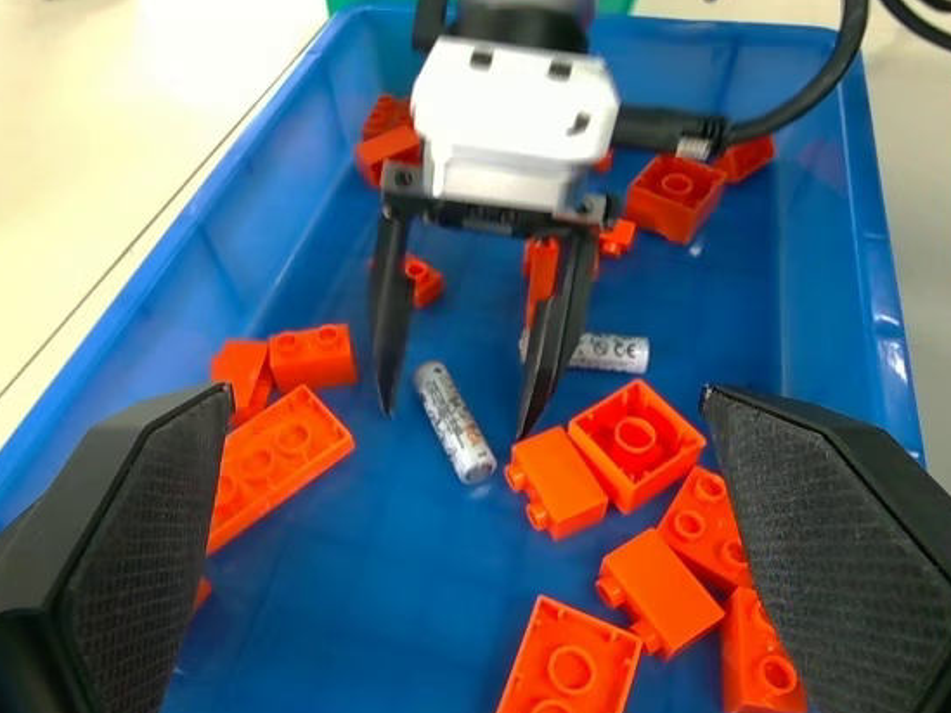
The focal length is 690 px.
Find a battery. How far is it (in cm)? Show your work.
Position in the image: (465, 445)
Opposite edges: (424, 363), (483, 479)
Span in pixels = √((483 − 424)² + (479 − 363)²) = 130 px
Actual span ≈ 4.6 cm
Distance from the camera = focal length × actual span / span in pixels = 690 × 4.6 / 130 = 24.4 cm
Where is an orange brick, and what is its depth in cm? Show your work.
Position in the image: (314, 359)
Opposite edges: (270, 367), (352, 352)
Span in pixels = √((352 − 270)² + (367 − 352)²) = 83 px
Actual span ≈ 3.0 cm
Distance from the camera = focal length × actual span / span in pixels = 690 × 3.0 / 83 = 24.9 cm
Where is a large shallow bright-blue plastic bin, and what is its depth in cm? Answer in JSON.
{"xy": [357, 632], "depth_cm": 20.6}
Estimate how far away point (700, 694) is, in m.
0.183
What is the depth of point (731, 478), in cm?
9.6
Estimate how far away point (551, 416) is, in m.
0.242
